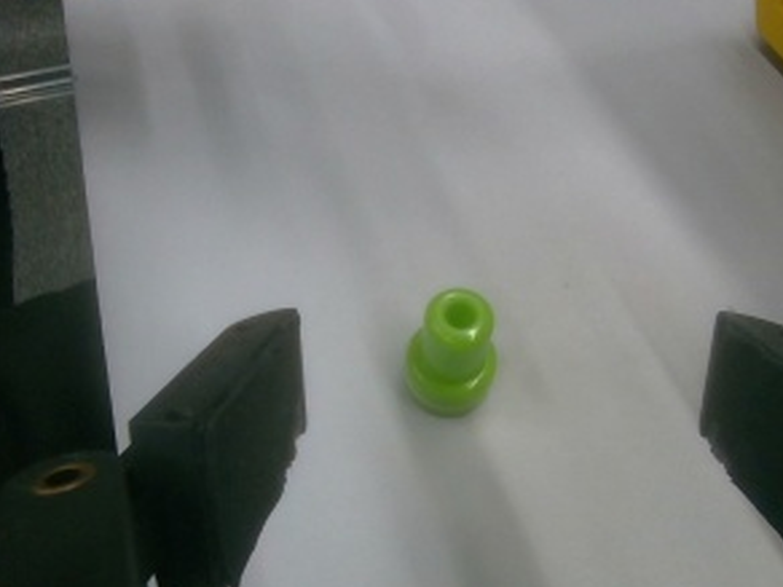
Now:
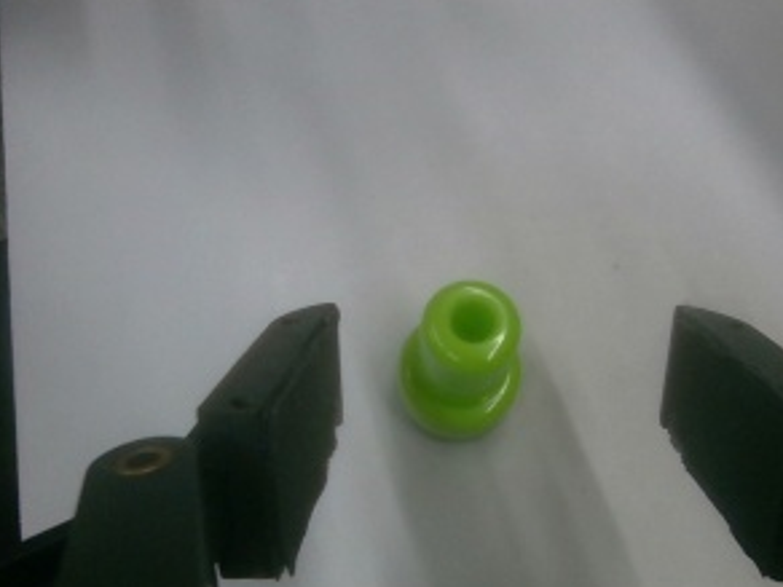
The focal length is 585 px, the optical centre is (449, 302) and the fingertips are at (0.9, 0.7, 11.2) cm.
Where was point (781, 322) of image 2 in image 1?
[695, 320]
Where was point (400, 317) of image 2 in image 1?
[403, 321]
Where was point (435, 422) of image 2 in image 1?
[436, 399]
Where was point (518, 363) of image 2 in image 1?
[494, 351]
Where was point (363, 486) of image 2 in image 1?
[379, 461]
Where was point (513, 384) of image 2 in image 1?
[491, 368]
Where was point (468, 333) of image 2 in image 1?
[457, 322]
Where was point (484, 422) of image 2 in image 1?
[473, 397]
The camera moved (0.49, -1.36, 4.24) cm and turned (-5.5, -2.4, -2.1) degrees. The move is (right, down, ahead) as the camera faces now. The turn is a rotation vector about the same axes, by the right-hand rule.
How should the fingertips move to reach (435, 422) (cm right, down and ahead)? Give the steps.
Same point in image 1: (436, 399)
Lens distortion: small
Corrected for the turn = (436, 399) rotated by (5.5, 2.4, 2.1) degrees = (458, 342)
Shift in y = 342 - 422 = -80 px
Pixels from centre = 342 - 302 = 40 px
Depth = (focal length * move down - pixels from centre * move ahead) / shift = (585 * (-1.36) - 40 * 4.24) / (-80) = (-795.6 - 169.6) / (-80) = -965.2 / (-80) = 12.1 cm
Right of the camera = (x - centre x) * depth / focal length = (435 - 449) * 12.1 / 585 = -0.3 cm
Down from the camera = (y - centre y) * depth / focal length = (422 - 302) * 12.1 / 585 = 2.5 cm
Offset = (right, down, depth) - fingertips = (-0.3, 2.5, 12.1) - (0.9, 0.7, 11.2) = (-1.2, 1.8, 0.9) cm
Between the fingers? no
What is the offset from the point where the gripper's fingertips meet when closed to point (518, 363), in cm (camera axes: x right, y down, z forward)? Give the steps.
Same point in image 1: (494, 351)
Lens distortion: small
Corrected for the turn = (494, 351) rotated by (5.5, 2.4, 2.1) degrees = (518, 297)
Shift in y = 297 - 363 = -66 px
Pixels from centre = 297 - 302 = -5 px
Depth = (focal length * move down - pixels from centre * move ahead) / shift = (585 * (-1.36) - (-5) * 4.24) / (-66) = (-795.6 - (-21.2)) / (-66) = -774.4 / (-66) = 11.7 cm
Right of the camera = (x - centre x) * depth / focal length = (518 - 449) * 11.7 / 585 = 1.4 cm
Down from the camera = (y - centre y) * depth / focal length = (363 - 302) * 11.7 / 585 = 1.2 cm
Offset = (right, down, depth) - fingertips = (1.4, 1.2, 11.7) - (0.9, 0.7, 11.2) = (0.5, 0.5, 0.5) cm
Between the fingers? yes
